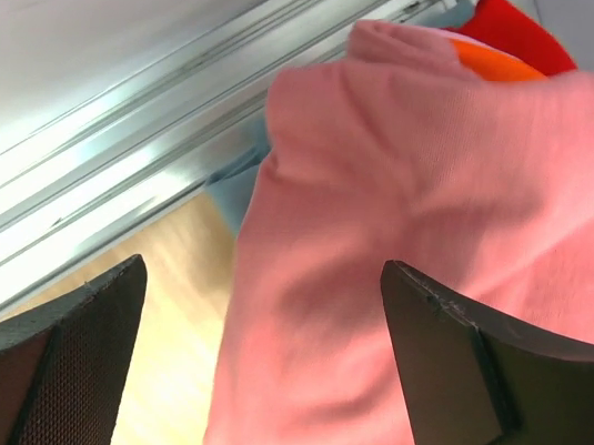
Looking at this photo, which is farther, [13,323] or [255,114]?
[255,114]

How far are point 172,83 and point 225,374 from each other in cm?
16.9

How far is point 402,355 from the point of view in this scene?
131mm

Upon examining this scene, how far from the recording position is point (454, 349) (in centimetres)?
9.6

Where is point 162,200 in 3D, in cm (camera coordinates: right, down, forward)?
(-8.5, -1.4, 27.1)

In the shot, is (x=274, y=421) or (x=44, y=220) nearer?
(x=274, y=421)

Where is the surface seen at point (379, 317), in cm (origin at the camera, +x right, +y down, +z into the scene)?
(3.1, 3.6, 16.8)

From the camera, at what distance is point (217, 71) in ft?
0.86

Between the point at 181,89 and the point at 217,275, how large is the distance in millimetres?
123

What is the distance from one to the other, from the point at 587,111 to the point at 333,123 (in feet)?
0.28

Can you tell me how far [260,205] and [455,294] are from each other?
0.289ft

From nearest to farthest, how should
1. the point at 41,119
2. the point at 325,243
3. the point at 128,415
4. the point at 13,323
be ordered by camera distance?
the point at 13,323 < the point at 325,243 < the point at 41,119 < the point at 128,415

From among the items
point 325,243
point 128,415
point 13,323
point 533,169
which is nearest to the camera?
point 13,323

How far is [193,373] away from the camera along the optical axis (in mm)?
309

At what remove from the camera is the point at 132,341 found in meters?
0.13

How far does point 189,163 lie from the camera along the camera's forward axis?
271 millimetres

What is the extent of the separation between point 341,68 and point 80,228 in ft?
0.62

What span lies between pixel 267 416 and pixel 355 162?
115mm

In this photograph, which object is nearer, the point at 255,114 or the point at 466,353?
the point at 466,353

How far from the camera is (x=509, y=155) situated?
148 mm

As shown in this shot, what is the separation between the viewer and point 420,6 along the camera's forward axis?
28.7cm

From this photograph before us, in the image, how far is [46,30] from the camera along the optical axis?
230 millimetres

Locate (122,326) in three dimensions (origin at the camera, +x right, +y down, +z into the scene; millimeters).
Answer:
(-50, 30, 123)
